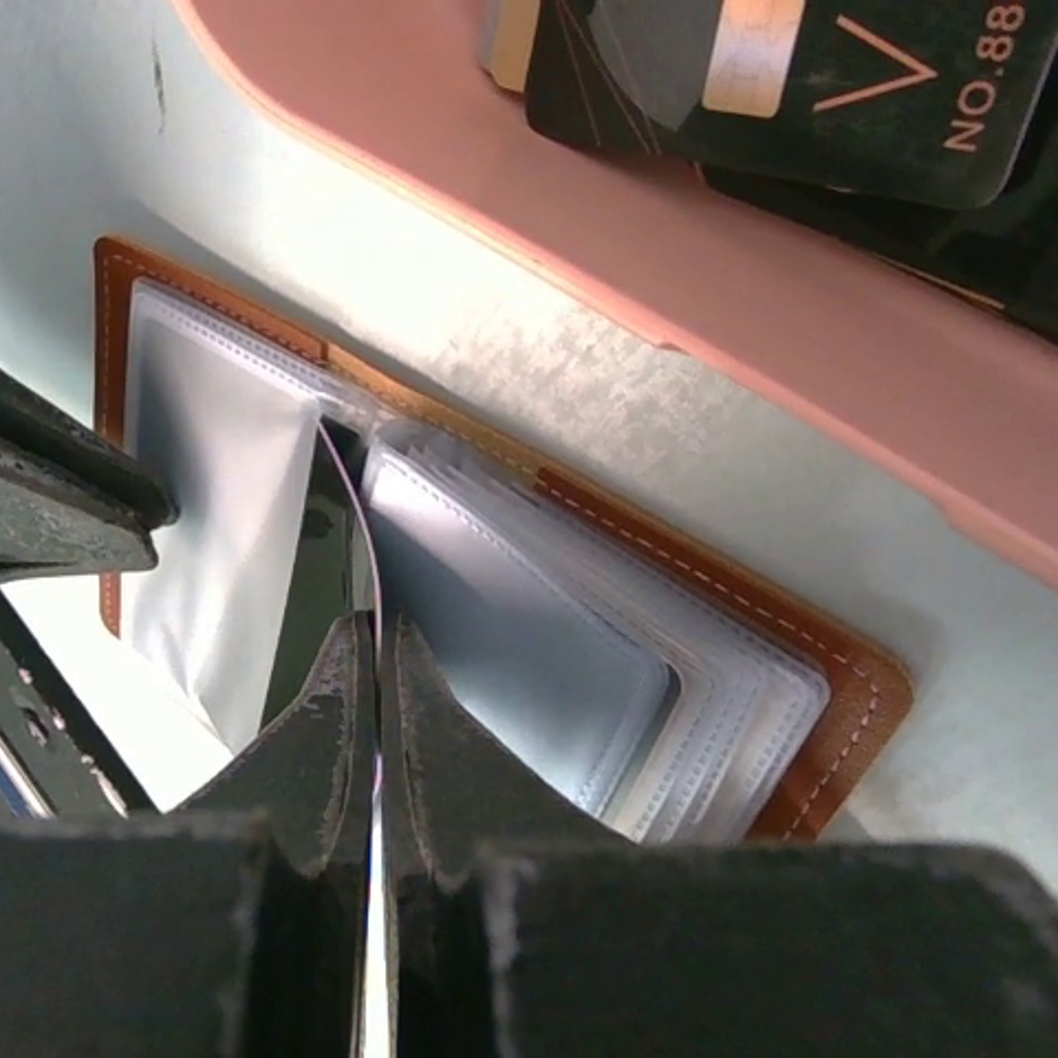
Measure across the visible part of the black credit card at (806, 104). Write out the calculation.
Physical size ≈ 5.3 cm
Edges: (527, 104), (1034, 104)
Apparent size = 1034 - 527 = 507 px
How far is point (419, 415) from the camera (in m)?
0.153
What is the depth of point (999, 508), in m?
0.068
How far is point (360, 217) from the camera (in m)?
0.150
